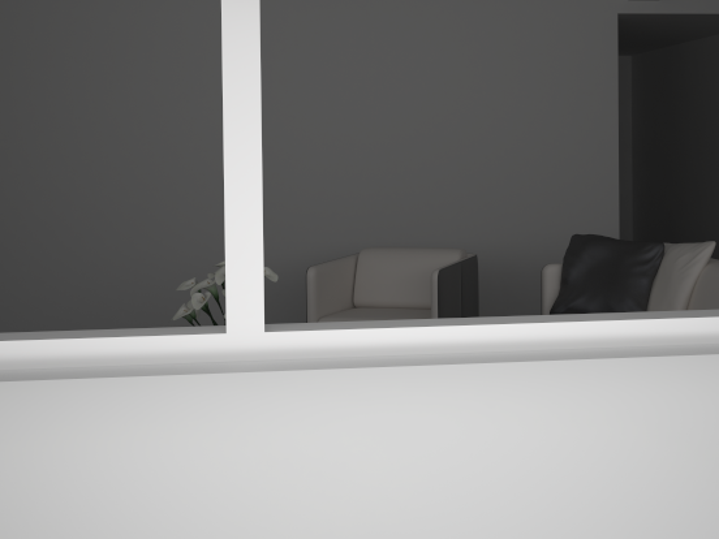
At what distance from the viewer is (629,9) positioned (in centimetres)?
816

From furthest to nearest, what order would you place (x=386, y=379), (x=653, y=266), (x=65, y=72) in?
(x=65, y=72), (x=653, y=266), (x=386, y=379)

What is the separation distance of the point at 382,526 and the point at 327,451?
0.23 m

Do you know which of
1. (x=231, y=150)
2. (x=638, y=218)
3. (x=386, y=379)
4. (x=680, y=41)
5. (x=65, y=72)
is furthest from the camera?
(x=638, y=218)

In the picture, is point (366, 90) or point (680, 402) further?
point (366, 90)

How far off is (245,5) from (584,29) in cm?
617

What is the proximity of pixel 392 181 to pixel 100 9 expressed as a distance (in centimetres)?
234

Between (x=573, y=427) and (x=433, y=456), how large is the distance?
14.1 inches

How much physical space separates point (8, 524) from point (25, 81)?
18.5 feet

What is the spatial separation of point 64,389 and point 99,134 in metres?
5.45

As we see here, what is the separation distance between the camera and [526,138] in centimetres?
820

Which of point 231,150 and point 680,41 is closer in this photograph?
point 231,150

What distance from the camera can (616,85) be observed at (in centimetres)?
821

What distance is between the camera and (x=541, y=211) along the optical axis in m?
8.27

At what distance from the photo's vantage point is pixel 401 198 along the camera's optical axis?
8182 mm

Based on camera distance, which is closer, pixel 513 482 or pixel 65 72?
pixel 513 482

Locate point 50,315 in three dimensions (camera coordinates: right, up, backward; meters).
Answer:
(-2.12, -0.31, -8.07)

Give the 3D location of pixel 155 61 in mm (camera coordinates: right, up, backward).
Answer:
(-1412, 1441, -7943)

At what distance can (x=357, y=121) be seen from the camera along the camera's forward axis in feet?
26.6

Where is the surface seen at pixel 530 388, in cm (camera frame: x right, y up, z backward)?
(43, -29, -286)

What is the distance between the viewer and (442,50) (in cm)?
809

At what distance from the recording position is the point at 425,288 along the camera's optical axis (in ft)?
21.9

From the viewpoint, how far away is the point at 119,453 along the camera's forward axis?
2.80m
